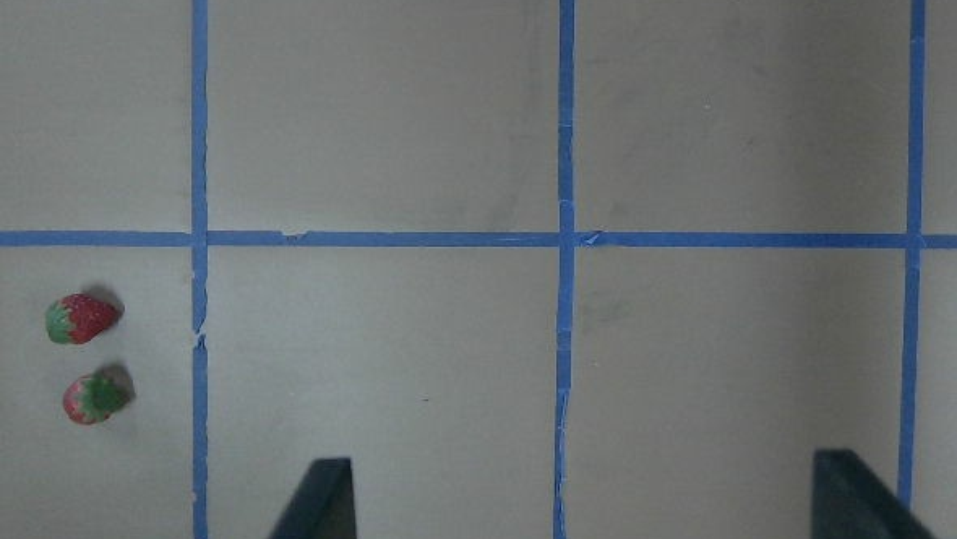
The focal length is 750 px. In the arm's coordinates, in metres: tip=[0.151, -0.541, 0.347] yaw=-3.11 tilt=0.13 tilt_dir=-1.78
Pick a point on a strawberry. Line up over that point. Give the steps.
Strawberry: pixel (77, 319)
Going straight down, the gripper lands at: (529, 300)
Error right in the picture ≈ -0.288 m
Error up in the picture ≈ -0.003 m
Picture right, in the arm's axes = (cos(yaw), sin(yaw)) = (cos(-3.11), sin(-3.11)) = (-1.000, -0.032)
Picture up, in the arm's axes = (-sin(yaw), cos(yaw)) = (0.032, -1.000)
Move = error right × picture right + error up × picture up = -0.288 × (-1.000, -0.032) + (-0.003) × (0.032, -1.000) = (0.288, 0.012) m
New position = tip + move = (0.151, -0.541) + (0.288, 0.012) = (0.439, -0.529) m
Length of the move = √(0.288² + 0.012²) = 0.288 m
Lined up to begin with (within 0.02 m)? 0.288 ≥ 0.02, so no
